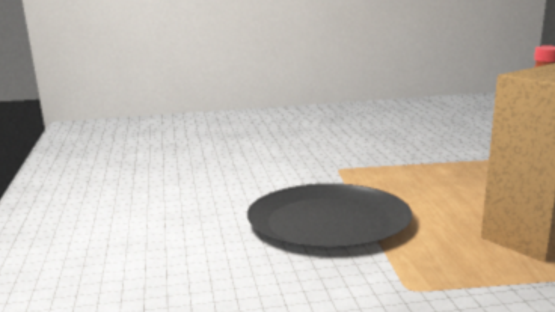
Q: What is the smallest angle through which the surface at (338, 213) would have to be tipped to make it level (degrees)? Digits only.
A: 0
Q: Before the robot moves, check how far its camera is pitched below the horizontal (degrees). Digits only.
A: 17
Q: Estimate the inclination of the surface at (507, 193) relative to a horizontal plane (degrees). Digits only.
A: 90
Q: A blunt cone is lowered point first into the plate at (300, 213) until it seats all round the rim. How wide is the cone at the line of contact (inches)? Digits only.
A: 7
